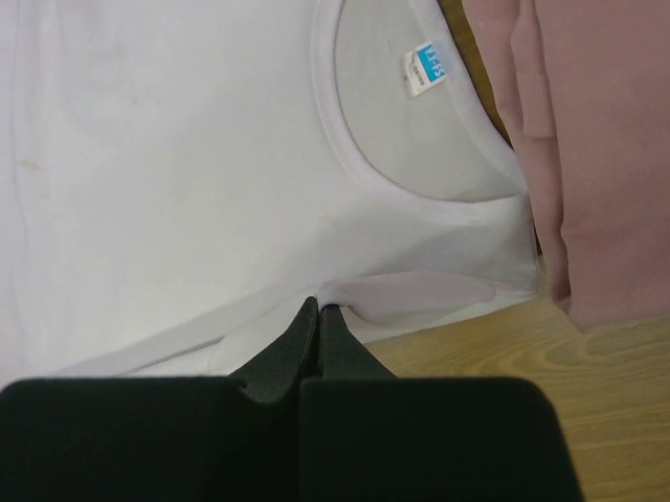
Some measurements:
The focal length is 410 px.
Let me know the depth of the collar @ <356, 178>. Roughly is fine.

0.27 m

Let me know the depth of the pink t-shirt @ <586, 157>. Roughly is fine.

0.16 m

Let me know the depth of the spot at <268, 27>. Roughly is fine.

0.27 m

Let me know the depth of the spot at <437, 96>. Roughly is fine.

0.25 m

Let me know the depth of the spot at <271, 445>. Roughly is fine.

0.05 m

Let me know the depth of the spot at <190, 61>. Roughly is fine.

0.29 m

